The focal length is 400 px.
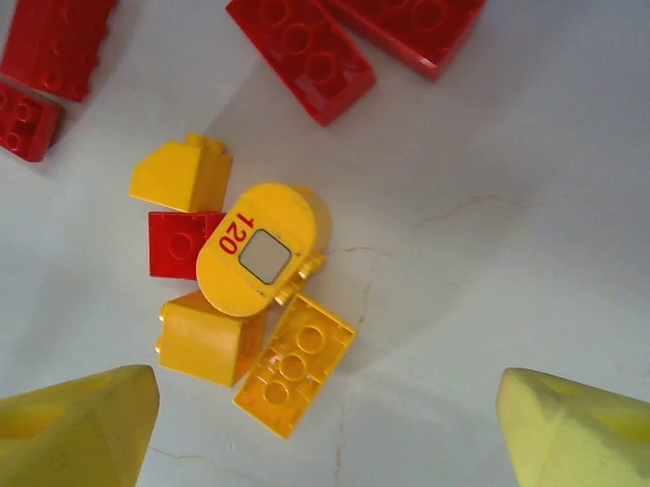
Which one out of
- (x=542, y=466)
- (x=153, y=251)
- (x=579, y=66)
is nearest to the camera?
(x=542, y=466)

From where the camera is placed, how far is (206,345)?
0.178 meters

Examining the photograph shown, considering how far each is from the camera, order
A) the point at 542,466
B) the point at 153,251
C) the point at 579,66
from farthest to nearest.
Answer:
the point at 153,251 > the point at 579,66 > the point at 542,466

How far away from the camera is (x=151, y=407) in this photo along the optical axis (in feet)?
0.303

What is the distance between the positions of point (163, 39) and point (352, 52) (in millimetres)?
107

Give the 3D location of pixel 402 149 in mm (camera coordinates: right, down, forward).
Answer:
(36, -43, 181)

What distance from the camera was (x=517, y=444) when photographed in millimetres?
86

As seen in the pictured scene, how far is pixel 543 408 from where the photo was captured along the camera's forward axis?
76 millimetres

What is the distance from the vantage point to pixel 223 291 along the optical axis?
17.4 centimetres

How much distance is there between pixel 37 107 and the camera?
20.3 centimetres

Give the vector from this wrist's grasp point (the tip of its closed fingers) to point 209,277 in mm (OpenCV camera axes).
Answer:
(-51, -19, 81)

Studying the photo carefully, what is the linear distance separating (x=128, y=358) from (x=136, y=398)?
16.2cm

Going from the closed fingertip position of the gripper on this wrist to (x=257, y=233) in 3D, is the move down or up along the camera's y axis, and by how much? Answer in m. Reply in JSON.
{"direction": "up", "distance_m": 0.038}

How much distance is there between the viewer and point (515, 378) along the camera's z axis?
87 millimetres

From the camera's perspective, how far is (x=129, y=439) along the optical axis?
83mm

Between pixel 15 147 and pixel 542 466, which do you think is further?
pixel 15 147

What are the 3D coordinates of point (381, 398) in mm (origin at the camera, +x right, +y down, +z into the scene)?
(29, 76, 195)

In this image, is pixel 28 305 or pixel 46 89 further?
pixel 28 305

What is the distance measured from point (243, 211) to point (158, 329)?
0.099 meters

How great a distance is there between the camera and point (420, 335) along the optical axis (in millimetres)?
188

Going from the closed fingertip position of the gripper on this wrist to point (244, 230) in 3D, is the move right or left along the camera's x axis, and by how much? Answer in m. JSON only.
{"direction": "left", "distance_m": 0.035}

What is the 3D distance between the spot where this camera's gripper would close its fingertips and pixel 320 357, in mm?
88

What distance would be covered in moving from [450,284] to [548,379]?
0.326 ft

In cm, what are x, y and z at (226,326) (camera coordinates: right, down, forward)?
(-4.2, 3.6, 17.5)

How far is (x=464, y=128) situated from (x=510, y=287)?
0.073 m

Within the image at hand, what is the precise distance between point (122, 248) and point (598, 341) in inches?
9.42

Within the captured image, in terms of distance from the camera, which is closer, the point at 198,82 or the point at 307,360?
the point at 307,360
